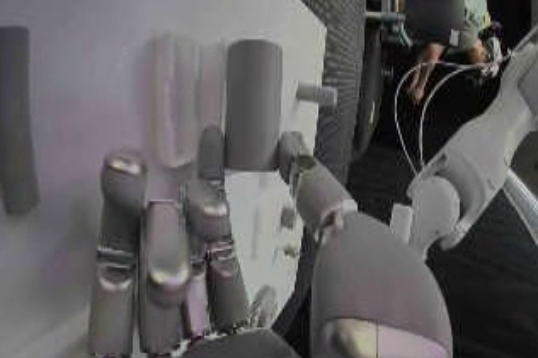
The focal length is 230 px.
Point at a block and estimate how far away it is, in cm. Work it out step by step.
Location: (252, 103)
Opposite edges: (227, 104), (280, 106)
Apparent size = sqrt((280 - 227)**2 + (106 - 104)**2) = 53 px
Actual size ~ 3.1 cm
Distance from the camera = focal length * actual size / apparent size = 230 * 3.1 / 53 = 13.5 cm
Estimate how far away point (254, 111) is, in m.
0.13
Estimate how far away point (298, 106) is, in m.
0.25
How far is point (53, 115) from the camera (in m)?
0.07
